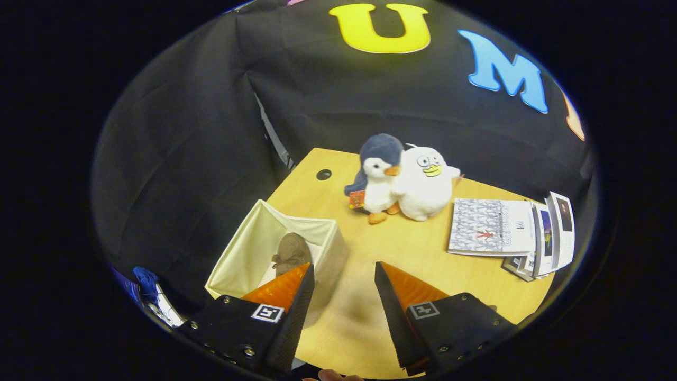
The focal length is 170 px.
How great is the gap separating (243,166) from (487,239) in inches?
41.86

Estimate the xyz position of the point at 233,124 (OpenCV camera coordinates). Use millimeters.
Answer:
(-536, -409, 649)

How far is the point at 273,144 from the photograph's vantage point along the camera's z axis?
0.94m

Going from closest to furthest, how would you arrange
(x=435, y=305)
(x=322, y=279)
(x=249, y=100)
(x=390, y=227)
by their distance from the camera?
(x=435, y=305) < (x=322, y=279) < (x=390, y=227) < (x=249, y=100)

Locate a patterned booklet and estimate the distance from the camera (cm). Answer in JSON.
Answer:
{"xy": [490, 226], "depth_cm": 31.4}

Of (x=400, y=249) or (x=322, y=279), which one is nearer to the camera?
(x=322, y=279)

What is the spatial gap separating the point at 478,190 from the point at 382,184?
375 millimetres

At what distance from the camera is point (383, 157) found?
0.33 metres

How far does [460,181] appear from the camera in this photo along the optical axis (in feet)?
1.65

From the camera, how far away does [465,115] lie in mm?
395

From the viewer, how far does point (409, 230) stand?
0.43 m

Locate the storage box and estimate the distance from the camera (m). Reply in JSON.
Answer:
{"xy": [240, 254], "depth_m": 0.318}

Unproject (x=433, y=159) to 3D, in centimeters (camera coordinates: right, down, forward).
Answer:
(21.0, -10.1, 35.9)

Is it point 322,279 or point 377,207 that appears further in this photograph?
point 377,207

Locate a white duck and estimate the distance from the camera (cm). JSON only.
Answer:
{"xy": [425, 186], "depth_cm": 35.8}

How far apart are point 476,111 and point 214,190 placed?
1.16m

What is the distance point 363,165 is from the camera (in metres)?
0.37

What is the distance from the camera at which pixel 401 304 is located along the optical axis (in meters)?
0.08

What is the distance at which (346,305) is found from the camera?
1.100 ft

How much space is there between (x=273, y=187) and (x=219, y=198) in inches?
14.72

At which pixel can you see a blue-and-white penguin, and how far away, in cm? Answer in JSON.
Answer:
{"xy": [378, 178], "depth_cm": 36.8}
